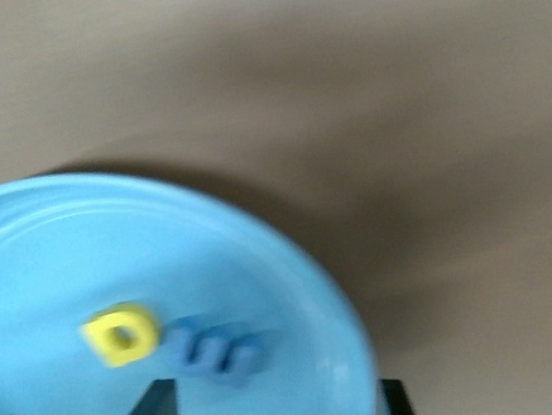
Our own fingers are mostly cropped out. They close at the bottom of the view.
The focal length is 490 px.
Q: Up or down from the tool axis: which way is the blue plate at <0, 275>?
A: up
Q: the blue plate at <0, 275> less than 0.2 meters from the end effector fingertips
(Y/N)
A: Y
